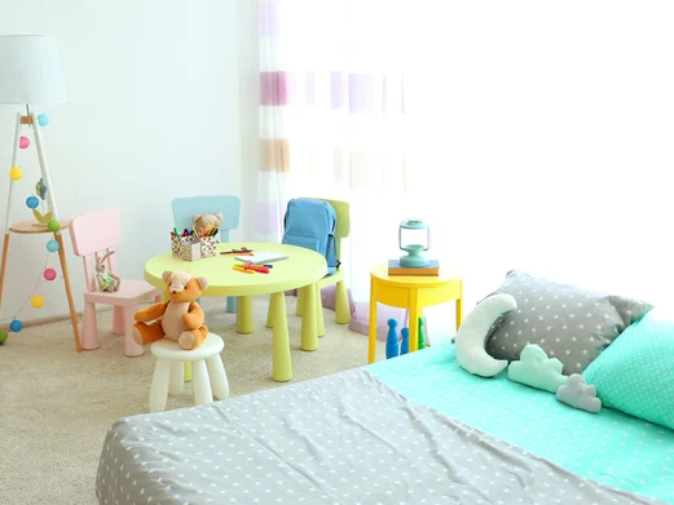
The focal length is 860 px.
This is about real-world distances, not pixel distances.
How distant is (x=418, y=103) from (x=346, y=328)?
1201mm

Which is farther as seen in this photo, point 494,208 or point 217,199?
point 217,199

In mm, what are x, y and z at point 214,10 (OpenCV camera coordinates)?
(-703, -1384, 4875)

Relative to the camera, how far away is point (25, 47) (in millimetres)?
3816

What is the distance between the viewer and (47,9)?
4.29 m

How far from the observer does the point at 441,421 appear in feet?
7.62

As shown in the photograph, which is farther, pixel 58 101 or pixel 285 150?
pixel 285 150

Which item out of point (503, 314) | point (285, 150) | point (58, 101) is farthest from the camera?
point (285, 150)

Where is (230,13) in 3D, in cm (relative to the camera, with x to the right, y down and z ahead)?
(-61, -139, 494)

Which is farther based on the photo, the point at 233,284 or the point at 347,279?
the point at 347,279

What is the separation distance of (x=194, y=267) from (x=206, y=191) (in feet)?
4.68

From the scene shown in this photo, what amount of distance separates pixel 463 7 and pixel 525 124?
0.60 meters

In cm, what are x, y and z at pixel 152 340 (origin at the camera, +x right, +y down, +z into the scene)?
(-70, 33, 321)

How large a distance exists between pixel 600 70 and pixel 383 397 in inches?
59.0

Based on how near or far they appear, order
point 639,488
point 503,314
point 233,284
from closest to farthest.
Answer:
1. point 639,488
2. point 503,314
3. point 233,284

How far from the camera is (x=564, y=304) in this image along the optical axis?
272cm

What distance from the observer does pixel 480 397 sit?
8.24 feet

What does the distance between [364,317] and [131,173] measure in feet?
5.01

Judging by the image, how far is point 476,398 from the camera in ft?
8.21

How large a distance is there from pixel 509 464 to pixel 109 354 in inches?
95.3

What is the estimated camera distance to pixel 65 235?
4.53 m

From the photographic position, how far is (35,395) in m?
3.50

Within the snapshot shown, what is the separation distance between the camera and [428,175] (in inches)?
156
